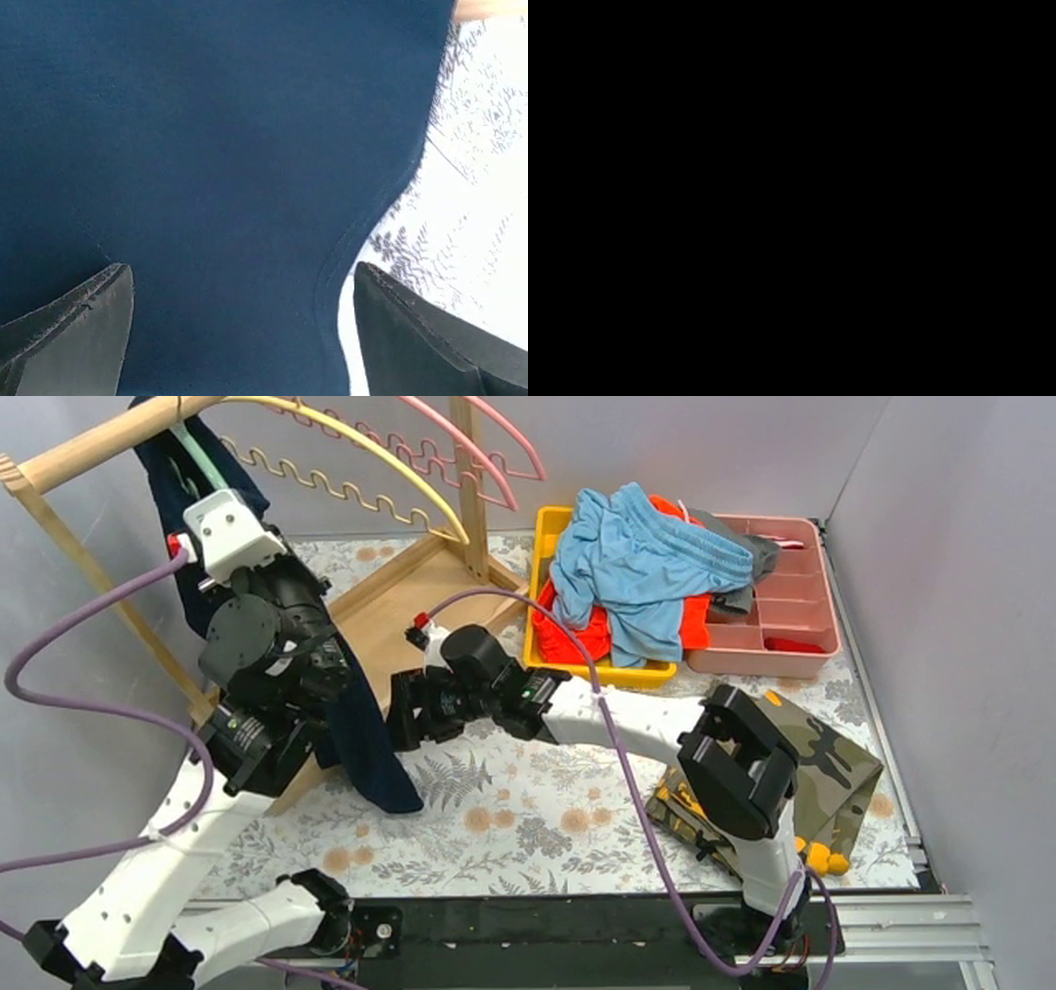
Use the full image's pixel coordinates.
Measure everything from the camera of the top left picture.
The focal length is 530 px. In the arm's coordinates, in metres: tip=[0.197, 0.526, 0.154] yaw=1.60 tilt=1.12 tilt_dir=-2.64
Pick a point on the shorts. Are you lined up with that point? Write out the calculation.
Shorts: pixel (128, 81)
Going straight down, the gripper lands at: (442, 259)
Offset right in the picture ≈ -0.024 m
Offset up in the picture ≈ 0.056 m
Picture right, in the arm's axes = (cos(yaw), sin(yaw)) = (cos(1.60), sin(1.60)) = (-0.029, 1.000)
Picture up, in the arm's axes = (-sin(yaw), cos(yaw)) = (-1.000, -0.029)
Move = offset right × picture right + offset up × picture up = -0.024 × (-0.029, 1.000) + 0.056 × (-1.000, -0.029) = (-0.055, -0.026) m
Target = tip + move = (0.197, 0.526) + (-0.055, -0.026) = (0.142, 0.500) m
Length of the move = √((-0.055)² + (-0.026)²) = 0.061 m
Lined up (within 0.02 m)? 0.061 ≥ 0.02, so no
